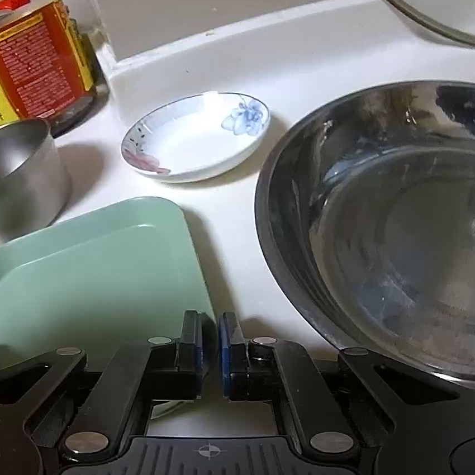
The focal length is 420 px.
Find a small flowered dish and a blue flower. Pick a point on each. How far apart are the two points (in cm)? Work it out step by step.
Small flowered dish: at (198, 136), depth ≈ 30.4 cm
Blue flower: at (248, 118), depth ≈ 28.7 cm
Offset in the image plane ≈ 3.7 cm
Depth offset = 30.4 − 28.7 = 1.7 cm
Straight-line distance = √(offset in the image plane² + depth offset²) = √(3.7² + 1.7²) = 4.1 cm
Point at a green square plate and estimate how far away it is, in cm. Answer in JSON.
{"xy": [108, 278], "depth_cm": 21.3}
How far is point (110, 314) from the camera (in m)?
0.194
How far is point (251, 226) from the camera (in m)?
0.221
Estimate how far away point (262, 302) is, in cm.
18.2
